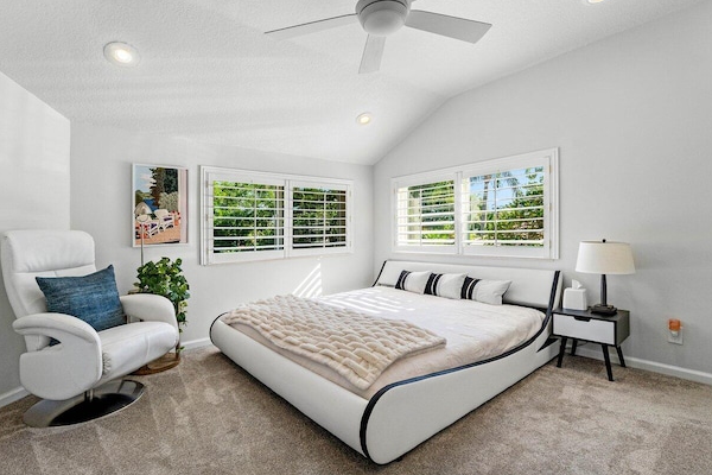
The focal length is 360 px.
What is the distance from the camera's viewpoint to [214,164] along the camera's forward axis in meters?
3.87

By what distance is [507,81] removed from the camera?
3.85 meters

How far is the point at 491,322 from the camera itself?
114 inches

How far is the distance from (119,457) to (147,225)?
85.9 inches

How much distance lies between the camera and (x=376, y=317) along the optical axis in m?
2.74

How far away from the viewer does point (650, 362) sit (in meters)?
2.97

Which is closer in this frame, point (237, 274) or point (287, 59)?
point (287, 59)

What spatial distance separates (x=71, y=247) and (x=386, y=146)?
12.3ft

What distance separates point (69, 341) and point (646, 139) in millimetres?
4375

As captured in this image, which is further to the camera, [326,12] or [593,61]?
[593,61]

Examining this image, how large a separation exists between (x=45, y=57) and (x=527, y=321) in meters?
4.20

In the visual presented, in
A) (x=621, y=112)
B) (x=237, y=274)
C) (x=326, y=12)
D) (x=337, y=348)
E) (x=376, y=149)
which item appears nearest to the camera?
(x=337, y=348)

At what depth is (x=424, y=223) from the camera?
473 cm

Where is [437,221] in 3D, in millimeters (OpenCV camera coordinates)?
(1038, -206, 4582)

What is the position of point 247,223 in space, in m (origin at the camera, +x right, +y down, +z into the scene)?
(-1.26, -0.16, 4.08)

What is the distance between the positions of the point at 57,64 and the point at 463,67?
3489 mm

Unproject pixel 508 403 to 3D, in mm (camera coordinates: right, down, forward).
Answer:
(1026, 1116, 2419)

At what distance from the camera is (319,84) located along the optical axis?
3534mm

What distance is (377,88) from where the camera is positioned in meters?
3.83

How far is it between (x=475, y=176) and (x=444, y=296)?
1.43m

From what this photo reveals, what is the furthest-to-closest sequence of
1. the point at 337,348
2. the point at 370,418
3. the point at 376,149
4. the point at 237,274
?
1. the point at 376,149
2. the point at 237,274
3. the point at 337,348
4. the point at 370,418

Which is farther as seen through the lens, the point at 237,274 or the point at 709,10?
the point at 237,274

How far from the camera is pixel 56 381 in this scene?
199cm
